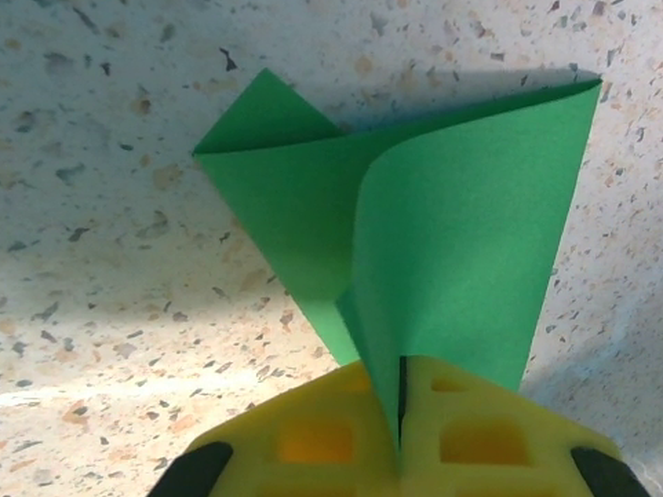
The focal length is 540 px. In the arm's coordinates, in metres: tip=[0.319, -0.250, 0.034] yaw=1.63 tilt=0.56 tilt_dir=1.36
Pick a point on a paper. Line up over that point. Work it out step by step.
Paper: at (462, 216)
Where the gripper would land: (348, 309)
Offset right in the picture ≈ 0.024 m
Offset up in the picture ≈ 0.016 m
Picture right, in the arm's axes = (cos(yaw), sin(yaw)) = (cos(1.63), sin(1.63)) = (-0.059, 0.998)
Picture up, in the arm's axes = (-sin(yaw), cos(yaw)) = (-0.998, -0.059)
Move = offset right × picture right + offset up × picture up = 0.024 × (-0.059, 0.998) + 0.016 × (-0.998, -0.059) = (-0.017, 0.023) m
Goal = tip + move = (0.319, -0.250) + (-0.017, 0.023) = (0.302, -0.227) m
Length of the move = √((-0.017)² + 0.023²) = 0.029 m
Lined up already (within 0.02 m)? 0.029 ≥ 0.02, so no
